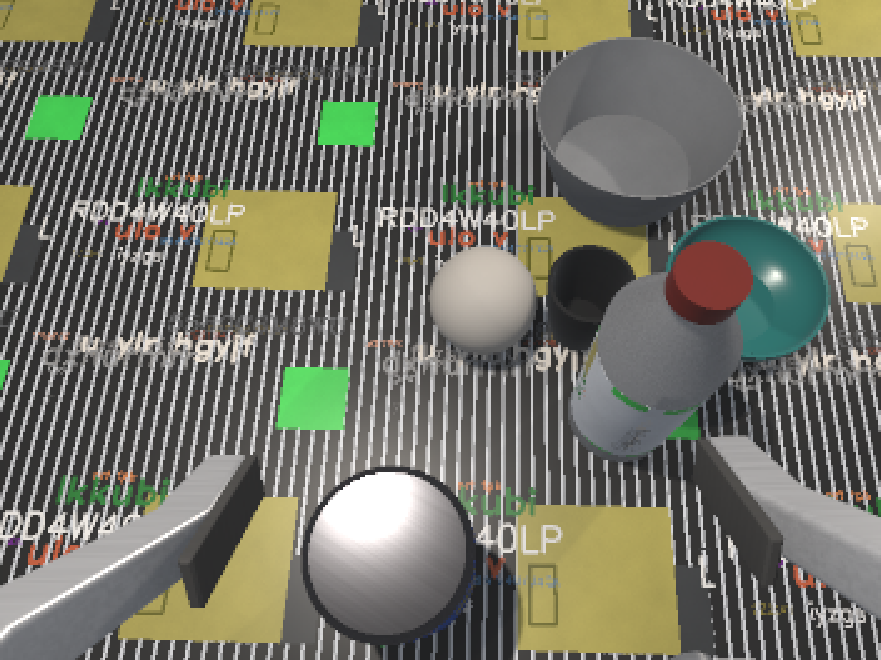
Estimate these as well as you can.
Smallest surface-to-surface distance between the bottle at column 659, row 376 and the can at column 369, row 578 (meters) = 0.09
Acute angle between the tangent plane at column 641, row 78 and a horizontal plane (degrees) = 72
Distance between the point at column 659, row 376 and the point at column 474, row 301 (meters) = 0.13
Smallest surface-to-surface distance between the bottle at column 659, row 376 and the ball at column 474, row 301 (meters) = 0.04
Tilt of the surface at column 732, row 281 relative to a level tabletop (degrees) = 0
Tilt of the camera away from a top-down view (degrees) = 26
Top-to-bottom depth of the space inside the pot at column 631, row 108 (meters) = 0.05
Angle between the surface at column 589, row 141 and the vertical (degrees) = 90
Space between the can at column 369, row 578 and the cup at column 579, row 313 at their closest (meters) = 0.13
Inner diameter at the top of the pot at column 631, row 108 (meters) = 0.13
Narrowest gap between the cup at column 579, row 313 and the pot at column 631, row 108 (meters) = 0.04
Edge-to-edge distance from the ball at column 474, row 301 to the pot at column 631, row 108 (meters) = 0.07
